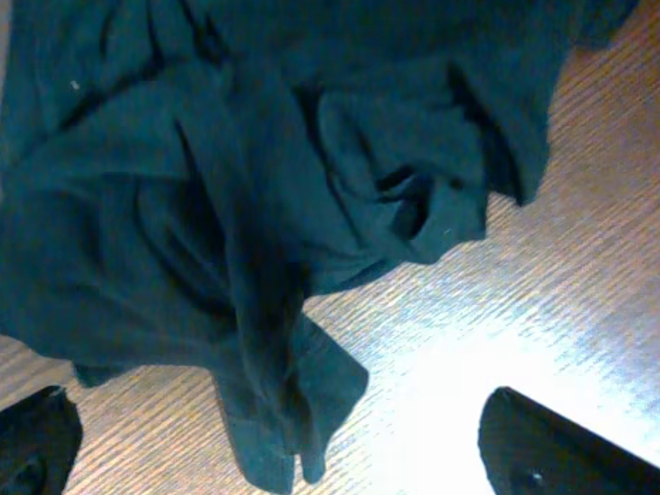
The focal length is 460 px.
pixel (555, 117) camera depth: 17.9 centimetres
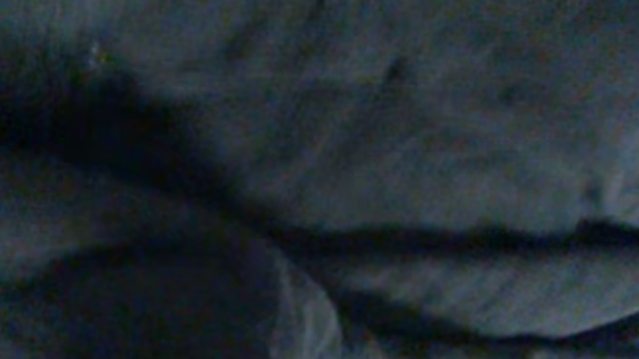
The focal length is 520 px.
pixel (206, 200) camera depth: 11.1 centimetres
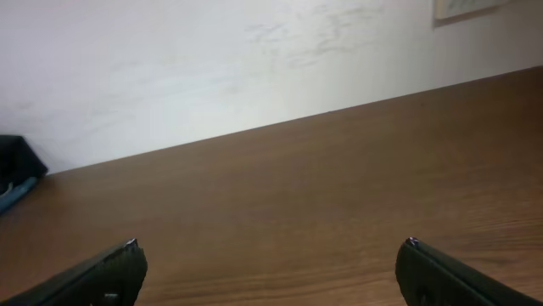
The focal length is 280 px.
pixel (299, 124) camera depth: 59.2 centimetres
